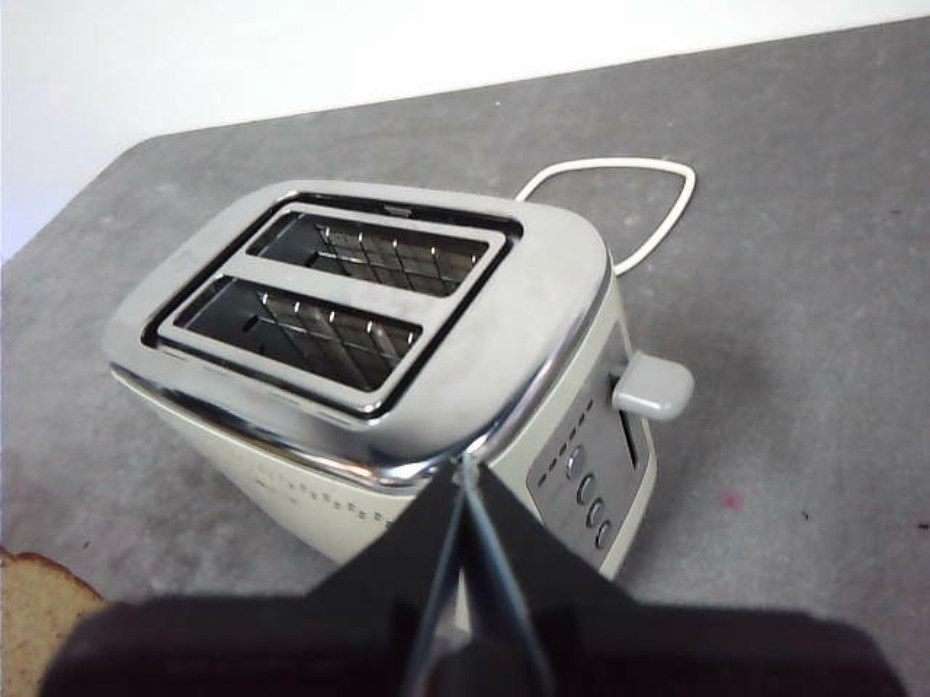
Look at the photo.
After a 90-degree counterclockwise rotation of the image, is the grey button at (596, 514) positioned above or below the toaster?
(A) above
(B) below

(A) above

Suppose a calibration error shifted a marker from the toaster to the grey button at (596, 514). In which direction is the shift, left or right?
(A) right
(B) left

(A) right

